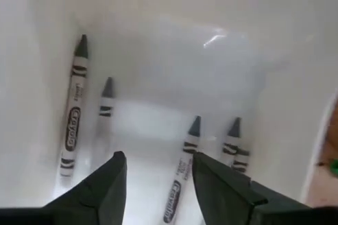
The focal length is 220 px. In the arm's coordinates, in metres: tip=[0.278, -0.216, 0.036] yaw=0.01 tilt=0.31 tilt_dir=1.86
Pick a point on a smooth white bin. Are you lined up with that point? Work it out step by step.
Smooth white bin: at (0, 103)
Going straight down, the gripper lands at: (163, 147)
Error right in the picture ~ -0.064 m
Error up in the picture ~ 0.027 m
Picture right, in the arm's axes = (cos(yaw), sin(yaw)) = (cos(0.01), sin(0.01)) = (1.000, 0.010)
Picture up, in the arm's axes = (-sin(yaw), cos(yaw)) = (-0.010, 1.000)
Move = error right * picture right + error up * picture up = -0.064 * (1.000, 0.010) + 0.027 * (-0.010, 1.000) = (-0.064, 0.026) m
Goal = tip + move = (0.278, -0.216) + (-0.064, 0.026) = (0.214, -0.190) m
Length of the move = sqrt((-0.064)**2 + 0.026**2) = 0.069 m
Lined up (within 0.02 m)? 0.069 >= 0.02, so no
